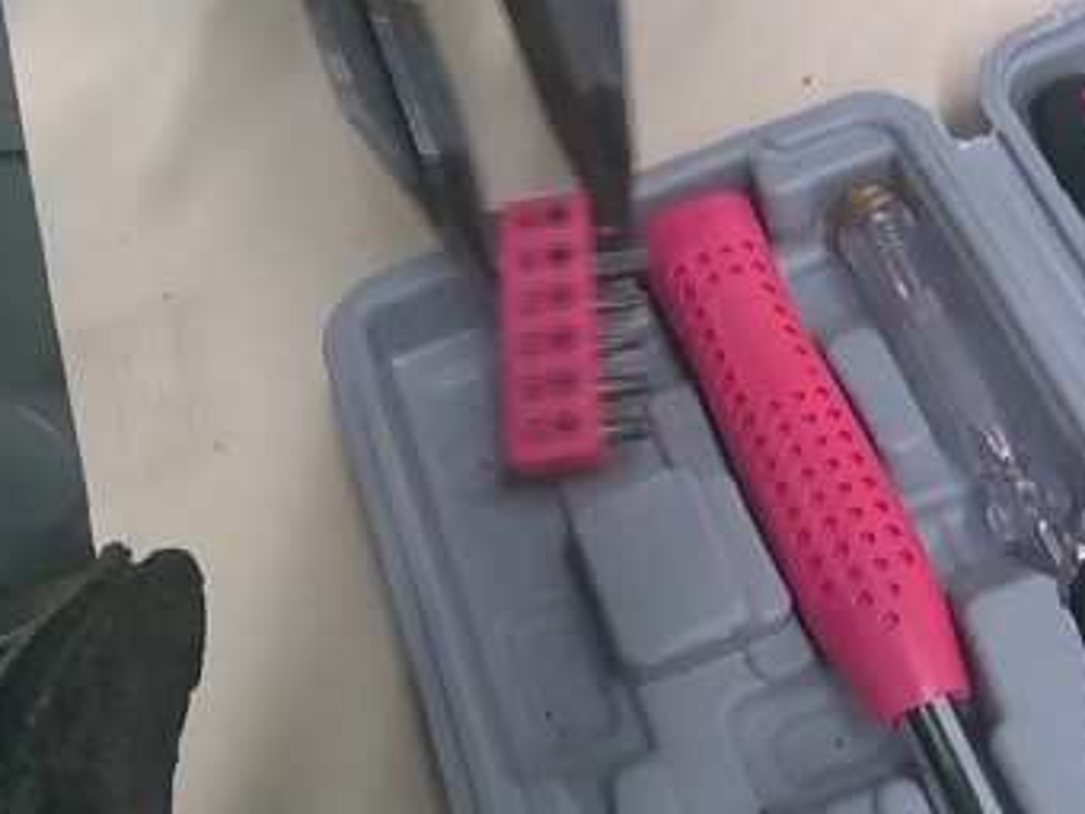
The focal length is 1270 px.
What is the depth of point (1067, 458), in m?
0.200
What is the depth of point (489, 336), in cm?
23.4
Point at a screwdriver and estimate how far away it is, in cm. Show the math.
Position in the image: (834, 515)
Opposite edges: (828, 658), (946, 602)
Size in pixels = sqrt((946 - 828)^2 + (658 - 602)^2) = 131 px
Physical size ≈ 2.0 cm
Distance = focal length * physical size / size in pixels = 1270 * 2.0 / 131 = 19.4 cm
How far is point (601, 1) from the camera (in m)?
0.202
